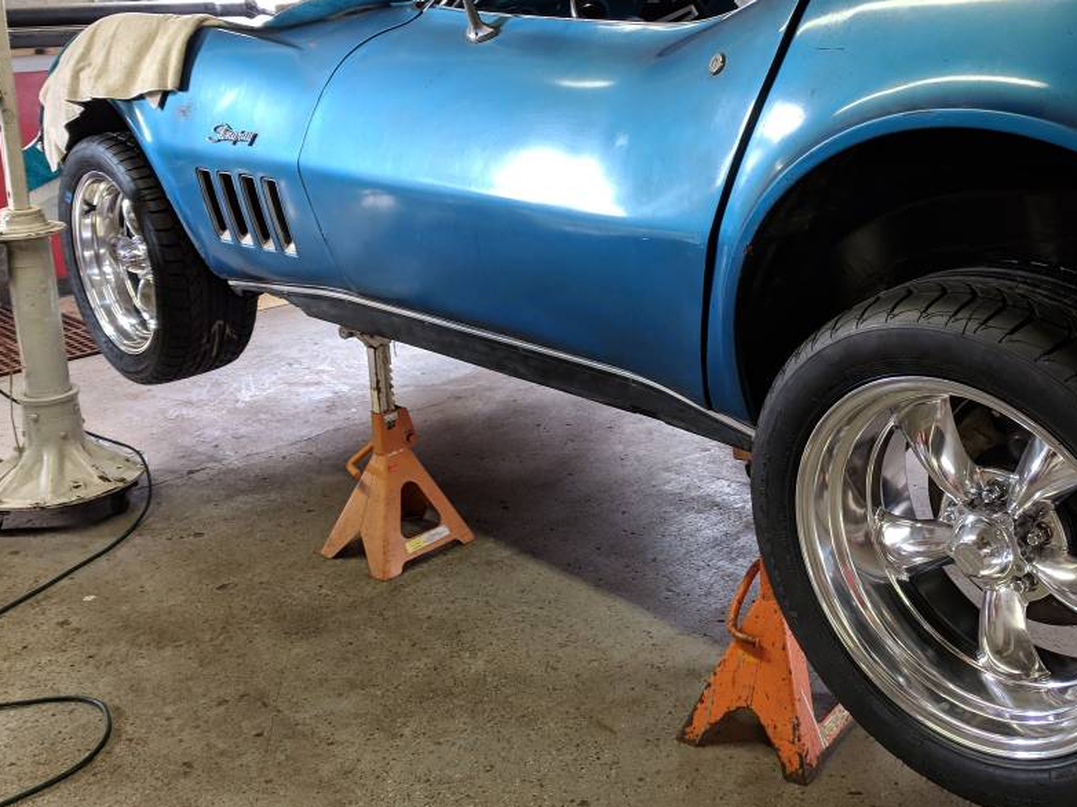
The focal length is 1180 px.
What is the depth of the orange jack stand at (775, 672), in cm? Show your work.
Edge pixels: (761, 560), (689, 745)
True span ≈ 34.0 cm
Apparent span = √((761 − 689)² + (745 − 560)²) = 199 px
Depth = focal length × true span ÷ apparent span = 1180 × 34.0 ÷ 199 = 201.6 cm
